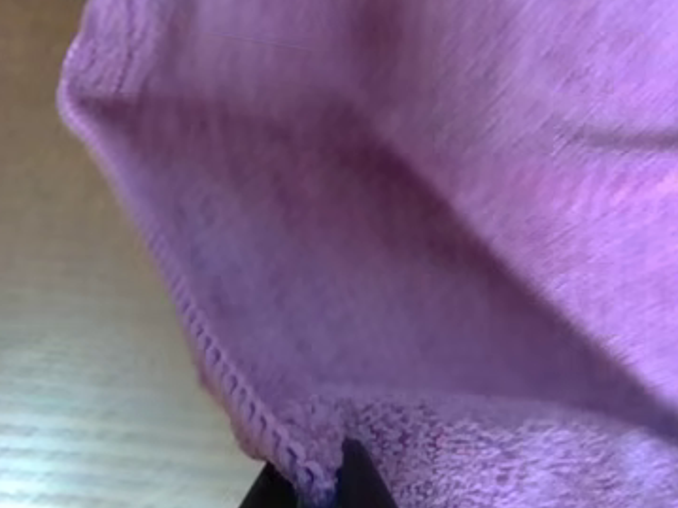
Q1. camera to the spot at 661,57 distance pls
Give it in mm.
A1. approximately 225mm

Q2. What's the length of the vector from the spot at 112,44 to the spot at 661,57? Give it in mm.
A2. approximately 191mm

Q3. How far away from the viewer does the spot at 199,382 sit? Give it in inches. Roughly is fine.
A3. approximately 8in

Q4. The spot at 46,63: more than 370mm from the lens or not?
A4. nope

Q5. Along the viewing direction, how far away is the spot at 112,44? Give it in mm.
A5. approximately 186mm

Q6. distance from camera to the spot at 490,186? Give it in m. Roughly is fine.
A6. approximately 0.21m

